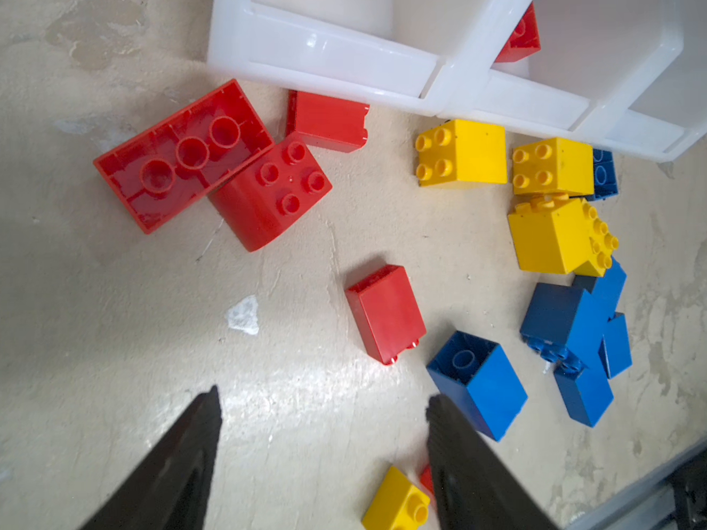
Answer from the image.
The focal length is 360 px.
Question: If the studded red square brick at (x=271, y=189) and the blue brick at (x=476, y=382) were packed in a box in reverse order from how the photo shows them, which side would the blue brick at (x=476, y=382) be on, left or right?
Answer: left

Question: To put a marker next to the blue brick at (x=476, y=382) on the side nearest the upturned red oblong brick at (x=179, y=157), should it go on the right or left of the blue brick at (x=476, y=382) in the photo?
Answer: left

Question: If the arms must not cross, with one working from the image's left and the other from its right, which object goes to the left arm, the studded red square brick at (x=271, y=189) or the loose bricks at (x=385, y=312)?
Answer: the studded red square brick

